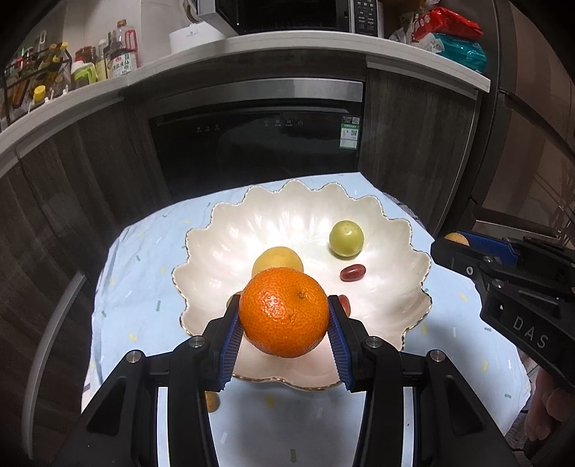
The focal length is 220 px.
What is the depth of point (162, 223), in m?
0.374
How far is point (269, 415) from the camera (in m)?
0.164
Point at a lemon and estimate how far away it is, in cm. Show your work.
Pixel: (278, 257)
Endpoints: (254, 262), (299, 258)
Size in pixels = sqrt((299 - 254)**2 + (262 - 258)**2) = 45 px
Physical size ~ 5.0 cm
Depth = focal length * physical size / size in pixels = 220 * 5.0 / 45 = 24.4 cm
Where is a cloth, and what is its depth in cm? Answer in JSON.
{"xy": [314, 428], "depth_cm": 15.2}
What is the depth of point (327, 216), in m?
0.325
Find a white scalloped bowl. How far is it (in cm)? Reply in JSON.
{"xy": [296, 216], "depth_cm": 33.0}
